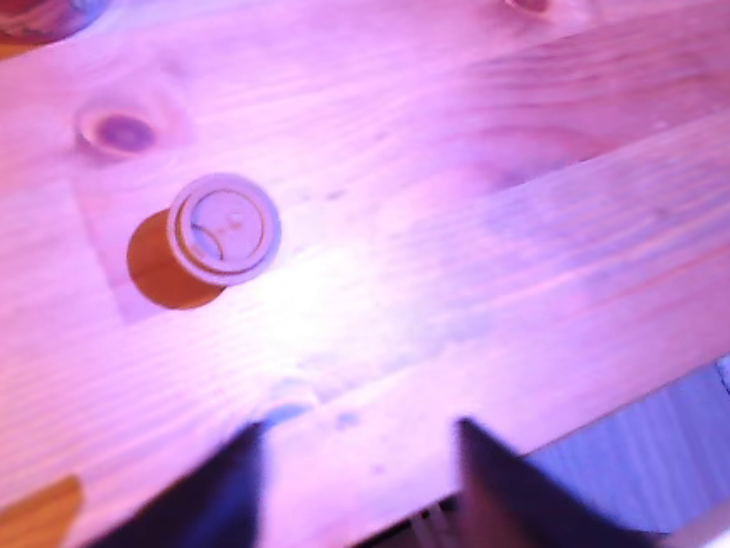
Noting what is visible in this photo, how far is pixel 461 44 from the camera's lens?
0.907 feet

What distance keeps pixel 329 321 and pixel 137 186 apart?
0.238 ft

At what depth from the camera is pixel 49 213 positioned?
0.714ft

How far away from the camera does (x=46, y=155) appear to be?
220mm

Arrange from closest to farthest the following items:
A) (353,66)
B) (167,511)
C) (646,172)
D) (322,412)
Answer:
1. (167,511)
2. (322,412)
3. (353,66)
4. (646,172)

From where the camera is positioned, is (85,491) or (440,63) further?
(440,63)

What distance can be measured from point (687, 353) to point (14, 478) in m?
0.231

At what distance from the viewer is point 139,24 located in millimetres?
236

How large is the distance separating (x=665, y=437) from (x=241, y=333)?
0.534 ft

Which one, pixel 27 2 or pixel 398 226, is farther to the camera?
pixel 398 226

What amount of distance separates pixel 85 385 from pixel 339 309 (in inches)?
3.16

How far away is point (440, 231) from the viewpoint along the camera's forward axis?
0.261m

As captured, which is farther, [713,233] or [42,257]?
[713,233]

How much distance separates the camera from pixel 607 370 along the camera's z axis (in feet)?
0.900

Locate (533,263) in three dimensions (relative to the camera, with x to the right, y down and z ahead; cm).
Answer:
(5.9, -0.4, 27.1)

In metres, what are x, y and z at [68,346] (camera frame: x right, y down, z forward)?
(-0.084, 0.021, 0.213)

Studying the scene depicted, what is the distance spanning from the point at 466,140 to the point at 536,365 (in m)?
0.082

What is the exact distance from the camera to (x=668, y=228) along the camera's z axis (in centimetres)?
29.4

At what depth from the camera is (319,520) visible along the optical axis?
0.230 meters

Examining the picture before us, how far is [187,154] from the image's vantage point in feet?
0.770

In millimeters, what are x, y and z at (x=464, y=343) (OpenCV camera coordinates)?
(33, 23, 257)

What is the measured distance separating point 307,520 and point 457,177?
0.124 metres

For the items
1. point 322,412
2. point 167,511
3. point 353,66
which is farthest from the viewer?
point 353,66
